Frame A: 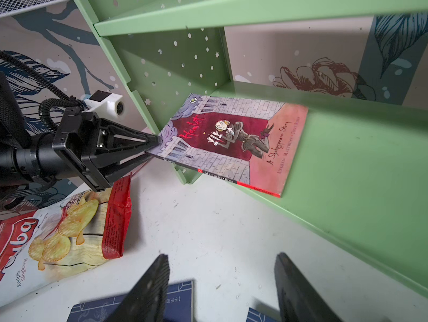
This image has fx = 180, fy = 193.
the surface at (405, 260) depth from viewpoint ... 0.121 m.
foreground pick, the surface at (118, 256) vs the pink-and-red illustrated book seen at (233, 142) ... The pink-and-red illustrated book seen at (233, 142).
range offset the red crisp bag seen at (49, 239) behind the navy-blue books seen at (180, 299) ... 0.065 m.
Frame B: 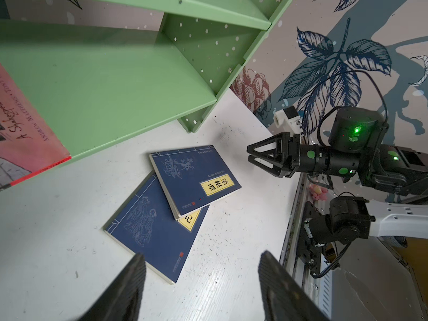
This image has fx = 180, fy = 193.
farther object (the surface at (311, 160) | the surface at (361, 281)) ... The surface at (361, 281).
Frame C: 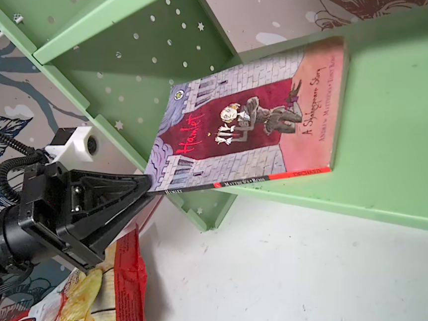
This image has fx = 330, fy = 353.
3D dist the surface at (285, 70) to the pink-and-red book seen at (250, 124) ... 0.061 m.
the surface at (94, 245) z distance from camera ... 0.317 m.
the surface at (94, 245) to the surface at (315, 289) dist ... 0.213 m.
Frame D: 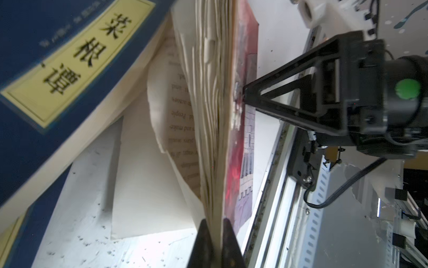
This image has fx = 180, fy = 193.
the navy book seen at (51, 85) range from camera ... 0.088 m.
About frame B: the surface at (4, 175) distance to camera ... 0.132 m.
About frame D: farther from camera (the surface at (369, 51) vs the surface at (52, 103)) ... The surface at (369, 51).
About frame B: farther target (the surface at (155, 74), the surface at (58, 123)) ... The surface at (155, 74).
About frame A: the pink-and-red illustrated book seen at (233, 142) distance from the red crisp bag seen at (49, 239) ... 0.340 m.
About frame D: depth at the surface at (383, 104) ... 0.124 m.
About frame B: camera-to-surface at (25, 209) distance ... 0.224 m.
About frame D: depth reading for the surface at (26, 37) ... 0.093 m.
